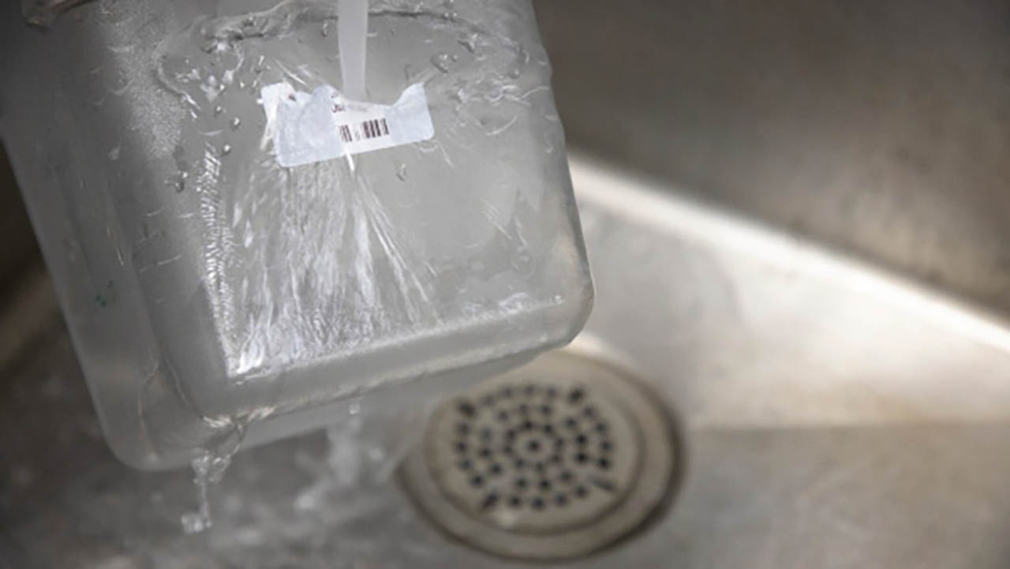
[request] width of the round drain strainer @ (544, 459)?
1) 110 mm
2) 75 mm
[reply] 1
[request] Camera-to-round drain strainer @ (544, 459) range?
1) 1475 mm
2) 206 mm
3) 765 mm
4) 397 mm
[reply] 3
